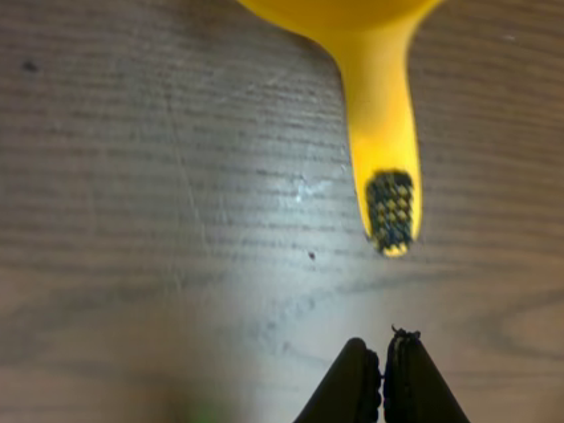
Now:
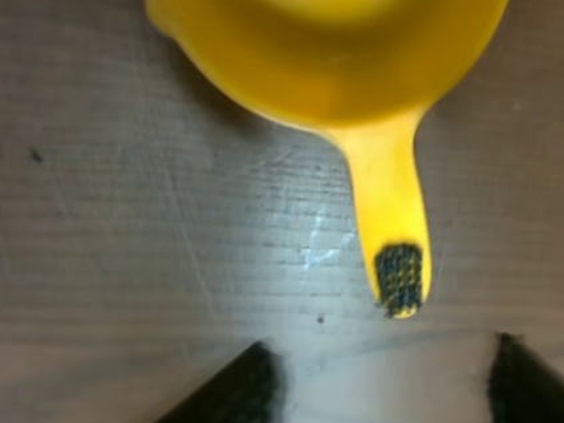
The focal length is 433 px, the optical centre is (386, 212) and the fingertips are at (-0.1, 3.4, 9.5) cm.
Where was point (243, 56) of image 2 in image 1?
out of view
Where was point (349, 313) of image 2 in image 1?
[340, 250]
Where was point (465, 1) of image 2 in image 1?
out of view
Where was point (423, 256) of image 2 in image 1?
[413, 187]
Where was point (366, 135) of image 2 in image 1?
[360, 45]
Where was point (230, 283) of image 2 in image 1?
[223, 213]
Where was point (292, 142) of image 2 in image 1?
[287, 64]
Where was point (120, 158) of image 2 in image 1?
[114, 72]
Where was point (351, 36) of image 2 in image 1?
out of view
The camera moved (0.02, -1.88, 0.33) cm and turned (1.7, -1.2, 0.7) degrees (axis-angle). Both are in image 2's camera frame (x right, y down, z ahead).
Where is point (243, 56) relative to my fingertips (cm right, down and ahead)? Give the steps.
Same point in image 1: out of view, so can't triangulate
Estimated depth ~ 9.7 cm
Right of the camera = (x - centre x) * depth / focal length = (243 - 386) * 9.7 / 433 = -3.2 cm
Down from the camera = (y - centre y) * depth / focal length = (56 - 212) * 9.7 / 433 = -3.5 cm
Offset = (right, down, depth) - fingertips = (-3.2, -3.5, 9.7) - (-0.1, 3.4, 9.5) = (-3.1, -6.9, 0.2) cm
Would the fingertips close on that exact spot? no
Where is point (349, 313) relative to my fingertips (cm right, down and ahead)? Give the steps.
Same point in image 1: (340, 250)
Lens distortion: small
With the camera's turn undone = (340, 250) rotated by (-1.7, 1.2, -0.7) degrees = (350, 263)
Disparity in y = 263 - 313 = -50 px
Pixels from centre = 263 - 212 = 51 px
Depth = (focal length * move down - pixels from centre * move ahead) / disparity = (433 * (-1.88) - 51 * 0.33) / (-50) = (-814.04 - 16.83) / (-50) = -830.87 / (-50) = 16.6 cm
Right of the camera = (x - centre x) * depth / focal length = (349 - 386) * 16.6 / 433 = -1.4 cm
Down from the camera = (y - centre y) * depth / focal length = (313 - 212) * 16.6 / 433 = 3.9 cm
Offset = (right, down, depth) - fingertips = (-1.4, 3.9, 16.6) - (-0.1, 3.4, 9.5) = (-1.3, 0.5, 7.1) cm
Would the fingertips close on that exact spot? no
